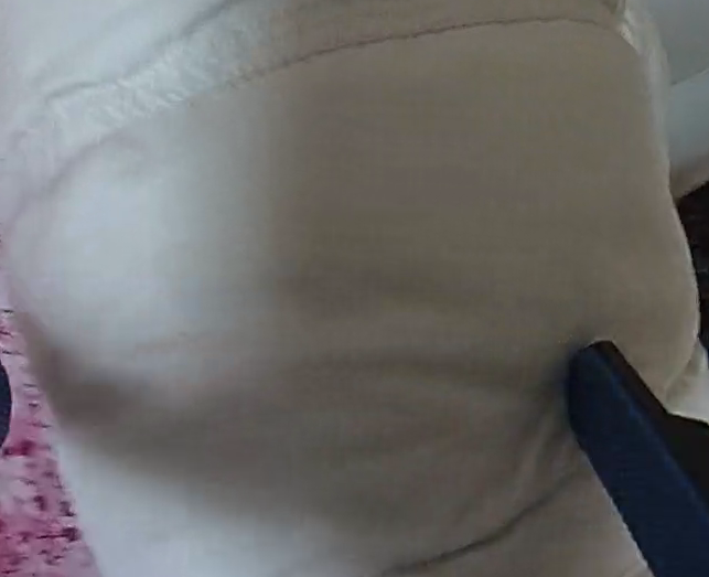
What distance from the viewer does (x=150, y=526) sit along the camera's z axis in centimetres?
11.7

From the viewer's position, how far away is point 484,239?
112mm

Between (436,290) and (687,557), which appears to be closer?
(687,557)

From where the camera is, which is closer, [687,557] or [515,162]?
[687,557]

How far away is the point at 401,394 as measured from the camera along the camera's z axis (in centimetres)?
10.8

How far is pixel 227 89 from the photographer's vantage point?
10.9 cm

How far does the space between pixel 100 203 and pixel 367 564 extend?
7.7 cm

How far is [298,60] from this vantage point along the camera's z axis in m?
0.109

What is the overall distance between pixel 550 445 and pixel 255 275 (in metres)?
0.059

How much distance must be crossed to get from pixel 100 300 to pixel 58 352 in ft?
0.054

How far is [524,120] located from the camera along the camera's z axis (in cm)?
11.6

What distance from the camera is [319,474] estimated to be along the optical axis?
10.8cm

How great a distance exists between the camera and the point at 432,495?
109 mm

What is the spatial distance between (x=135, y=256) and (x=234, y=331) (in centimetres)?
2.2

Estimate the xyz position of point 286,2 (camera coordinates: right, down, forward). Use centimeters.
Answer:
(-1.1, -4.9, 10.8)

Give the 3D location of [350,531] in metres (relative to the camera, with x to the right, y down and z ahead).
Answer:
(0.000, 0.041, 0.109)

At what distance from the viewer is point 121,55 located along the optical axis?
11.1cm

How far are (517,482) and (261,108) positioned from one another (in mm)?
77

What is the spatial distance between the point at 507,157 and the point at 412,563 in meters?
0.071

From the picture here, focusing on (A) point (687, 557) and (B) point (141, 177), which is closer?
(A) point (687, 557)

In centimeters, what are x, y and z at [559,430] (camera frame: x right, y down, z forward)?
(3.6, 2.6, 11.5)
